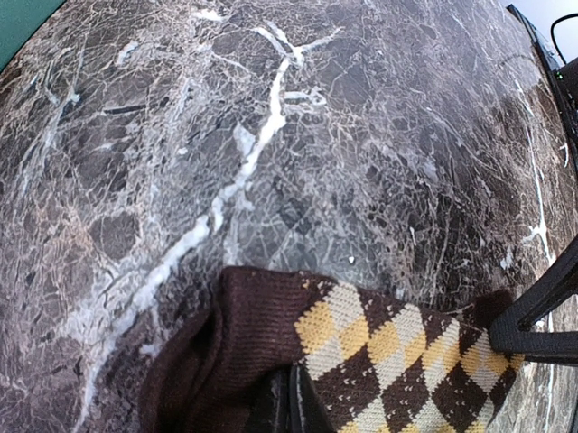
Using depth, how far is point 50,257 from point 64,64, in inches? roughly 3.3 inches
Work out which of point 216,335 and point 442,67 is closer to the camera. point 216,335
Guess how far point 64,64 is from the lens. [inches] roughly 3.9 inches
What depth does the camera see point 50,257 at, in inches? roughly 3.3 inches
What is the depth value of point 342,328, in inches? roughly 3.7 inches
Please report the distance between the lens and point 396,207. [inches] roughly 5.2 inches
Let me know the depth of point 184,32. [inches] roughly 4.8 inches
